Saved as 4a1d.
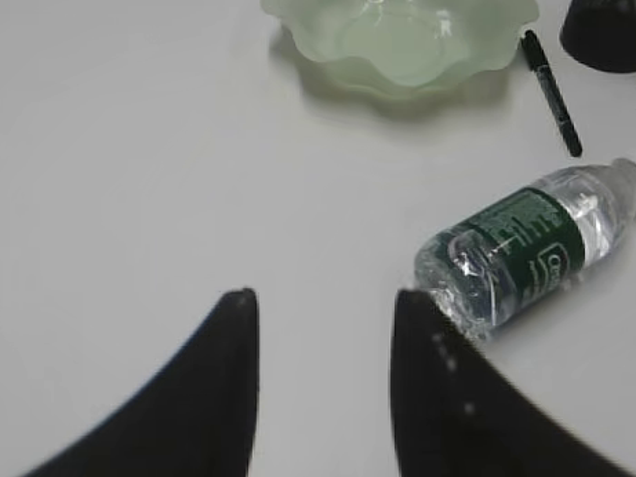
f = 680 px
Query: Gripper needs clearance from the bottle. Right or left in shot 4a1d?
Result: left
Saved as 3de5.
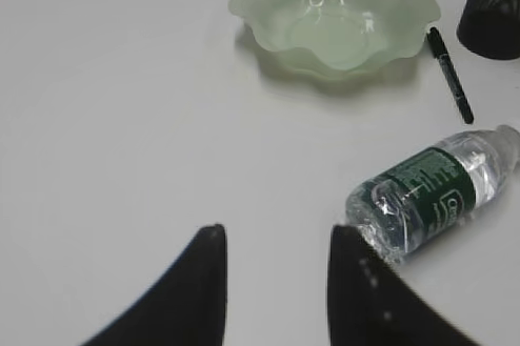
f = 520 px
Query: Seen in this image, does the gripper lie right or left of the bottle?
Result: left
